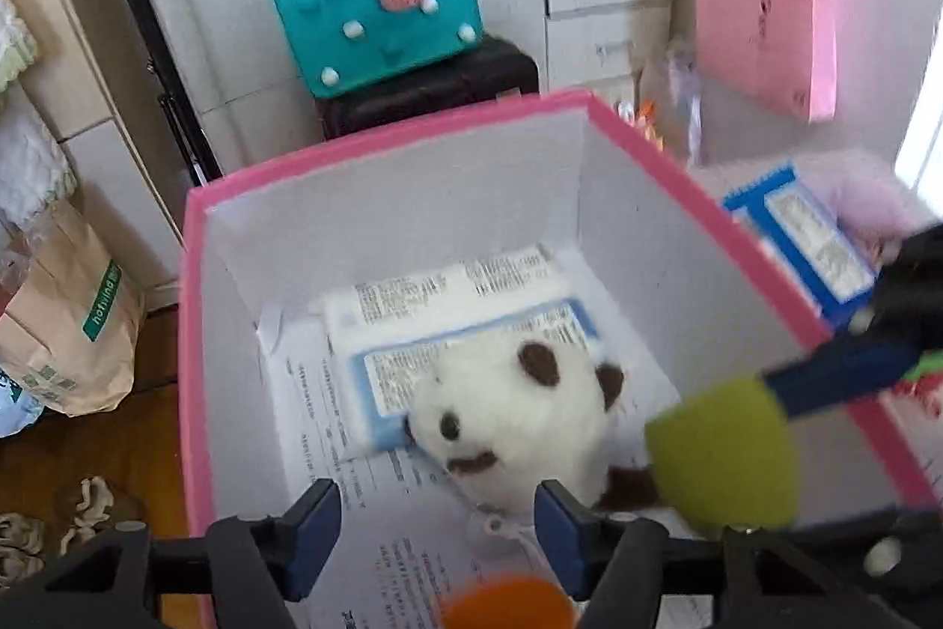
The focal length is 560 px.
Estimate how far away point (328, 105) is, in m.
0.803
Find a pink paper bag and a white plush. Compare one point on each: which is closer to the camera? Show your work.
Pink paper bag: at (763, 16), depth ≈ 70.5 cm
White plush: at (530, 418), depth ≈ 18.7 cm
Depths: 18.7 < 70.5
Closer to the camera: white plush
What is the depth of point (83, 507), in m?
0.936
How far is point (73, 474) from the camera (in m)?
1.036
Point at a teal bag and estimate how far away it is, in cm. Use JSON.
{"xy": [373, 9], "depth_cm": 68.4}
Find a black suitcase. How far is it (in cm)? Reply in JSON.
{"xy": [493, 70], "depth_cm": 80.3}
